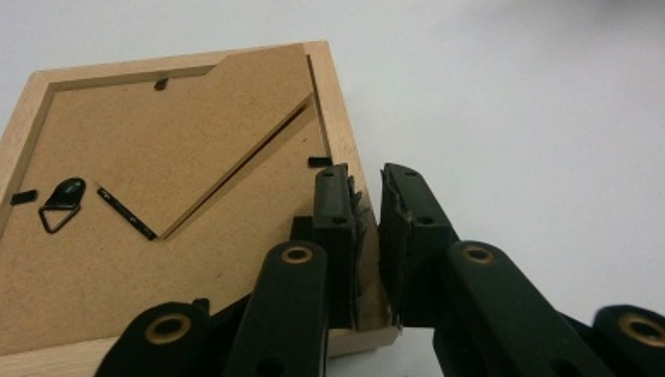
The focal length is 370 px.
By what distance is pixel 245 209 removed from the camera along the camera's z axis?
10.1 centimetres

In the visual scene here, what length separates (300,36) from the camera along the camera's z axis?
0.698 ft

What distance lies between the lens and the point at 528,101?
18.3 centimetres

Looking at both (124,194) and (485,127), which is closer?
(124,194)

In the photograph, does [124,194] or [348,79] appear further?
[348,79]

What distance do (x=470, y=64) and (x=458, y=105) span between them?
34mm

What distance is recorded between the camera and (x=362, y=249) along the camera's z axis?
3.76 inches

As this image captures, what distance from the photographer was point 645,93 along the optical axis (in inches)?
7.36

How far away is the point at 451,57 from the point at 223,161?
0.491 feet

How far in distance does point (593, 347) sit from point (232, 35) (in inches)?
8.53

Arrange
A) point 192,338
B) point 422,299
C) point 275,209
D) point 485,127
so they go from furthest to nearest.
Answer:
point 485,127 → point 275,209 → point 422,299 → point 192,338

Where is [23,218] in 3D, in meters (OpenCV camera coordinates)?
(-0.084, 0.008, 0.100)

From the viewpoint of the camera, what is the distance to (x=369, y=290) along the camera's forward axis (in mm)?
89

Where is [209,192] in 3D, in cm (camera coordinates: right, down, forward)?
(-3.4, 0.1, 10.2)

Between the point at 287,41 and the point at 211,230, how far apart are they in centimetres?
14.7

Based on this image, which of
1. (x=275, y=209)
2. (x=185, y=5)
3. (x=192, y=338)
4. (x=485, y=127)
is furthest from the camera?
(x=185, y=5)

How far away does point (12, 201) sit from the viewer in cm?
10.2

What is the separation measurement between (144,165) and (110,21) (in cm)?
16.9

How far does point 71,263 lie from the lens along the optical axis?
9.2cm

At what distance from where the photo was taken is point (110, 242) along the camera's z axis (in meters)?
0.095

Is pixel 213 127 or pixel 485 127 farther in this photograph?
pixel 485 127

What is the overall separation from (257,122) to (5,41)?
19.8cm

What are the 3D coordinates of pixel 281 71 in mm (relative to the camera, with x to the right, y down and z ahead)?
(-19, -43, 135)
